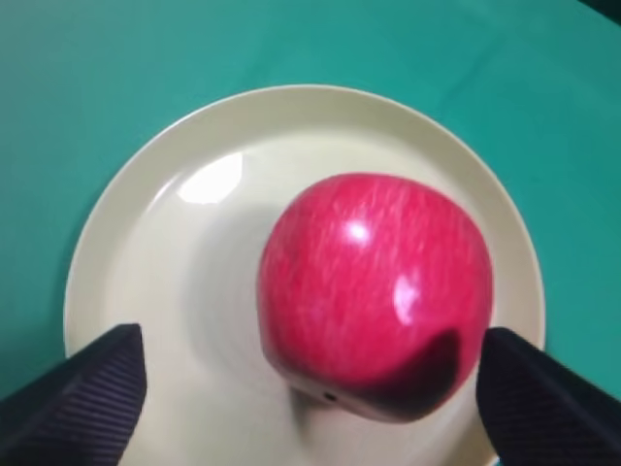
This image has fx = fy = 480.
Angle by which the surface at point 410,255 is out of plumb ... 82°
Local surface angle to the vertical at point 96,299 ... 47°
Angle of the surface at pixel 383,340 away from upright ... 61°
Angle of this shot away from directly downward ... 20°
